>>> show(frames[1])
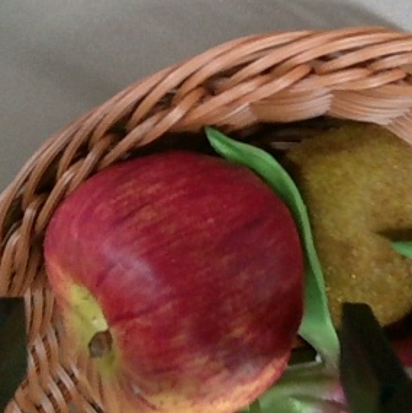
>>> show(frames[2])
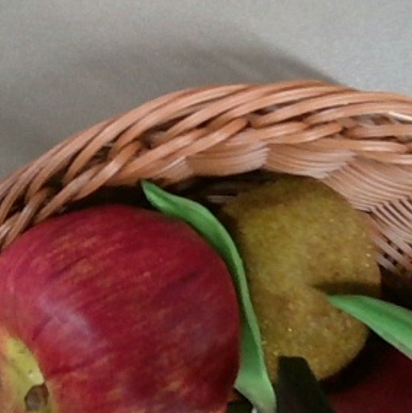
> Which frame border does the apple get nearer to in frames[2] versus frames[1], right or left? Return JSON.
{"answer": "left"}
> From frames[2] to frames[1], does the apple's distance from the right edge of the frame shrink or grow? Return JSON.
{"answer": "shrink"}
